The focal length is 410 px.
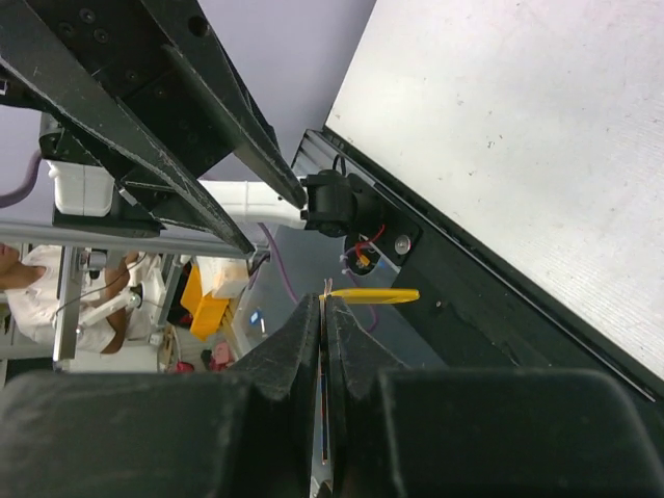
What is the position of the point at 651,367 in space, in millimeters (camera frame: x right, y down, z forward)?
(293, 109, 373)

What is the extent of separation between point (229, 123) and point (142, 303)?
4.768ft

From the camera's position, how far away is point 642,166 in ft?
1.28

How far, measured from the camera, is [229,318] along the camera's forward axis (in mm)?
1081

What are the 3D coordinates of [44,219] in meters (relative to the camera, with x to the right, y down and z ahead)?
(-0.486, -0.049, 0.681)

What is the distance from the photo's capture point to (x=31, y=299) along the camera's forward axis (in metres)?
1.26

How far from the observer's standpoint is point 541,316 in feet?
1.49

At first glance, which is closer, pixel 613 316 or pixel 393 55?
pixel 613 316

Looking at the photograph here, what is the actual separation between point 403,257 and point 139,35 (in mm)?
494

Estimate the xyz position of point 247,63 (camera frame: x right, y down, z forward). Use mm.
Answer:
(-150, -330, 724)

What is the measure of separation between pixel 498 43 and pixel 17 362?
3422 millimetres

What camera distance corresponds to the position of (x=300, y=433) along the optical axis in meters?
0.05

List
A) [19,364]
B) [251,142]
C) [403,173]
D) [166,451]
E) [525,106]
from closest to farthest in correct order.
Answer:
[166,451], [251,142], [525,106], [403,173], [19,364]

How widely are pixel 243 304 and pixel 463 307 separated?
63.2 centimetres

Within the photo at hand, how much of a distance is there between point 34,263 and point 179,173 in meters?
1.67

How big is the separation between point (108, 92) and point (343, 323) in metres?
0.13

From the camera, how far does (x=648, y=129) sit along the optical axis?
388 mm

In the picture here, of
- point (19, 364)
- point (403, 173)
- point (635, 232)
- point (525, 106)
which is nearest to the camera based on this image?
point (635, 232)

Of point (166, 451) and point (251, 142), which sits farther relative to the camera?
point (251, 142)

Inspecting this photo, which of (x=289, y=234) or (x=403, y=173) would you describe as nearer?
(x=403, y=173)

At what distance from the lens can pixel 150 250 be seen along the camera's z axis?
78.9 centimetres

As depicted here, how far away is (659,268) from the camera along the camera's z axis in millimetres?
374

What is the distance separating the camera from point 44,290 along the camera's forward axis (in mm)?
1306
